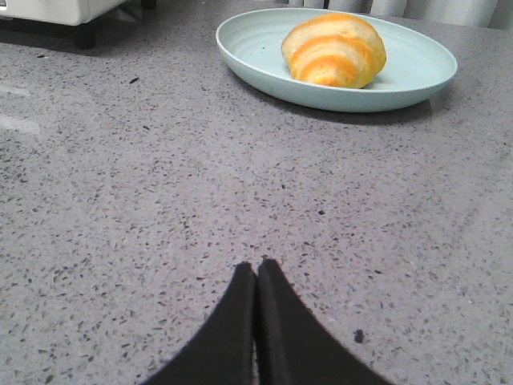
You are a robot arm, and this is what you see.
Which way should the wrist camera pan, left or right, to bring the bread located at (334,50) to the middle of the image? right
Swiping the bread located at (334,50) toward the gripper: left or right, from the camera's view? left
